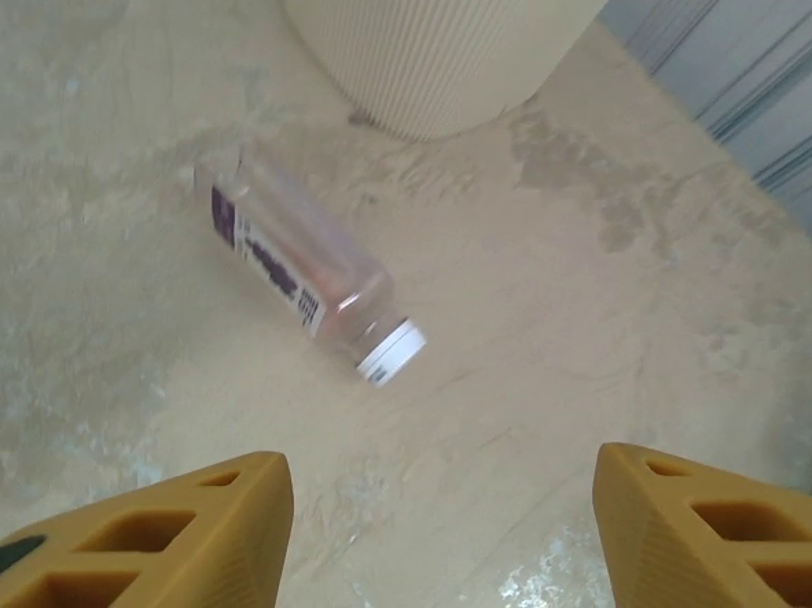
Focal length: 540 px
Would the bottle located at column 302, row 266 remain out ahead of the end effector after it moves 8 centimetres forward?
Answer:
yes
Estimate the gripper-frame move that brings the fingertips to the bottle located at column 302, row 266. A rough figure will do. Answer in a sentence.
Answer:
Move 7 centimetres to the left, 5 centimetres down and 19 centimetres forward.
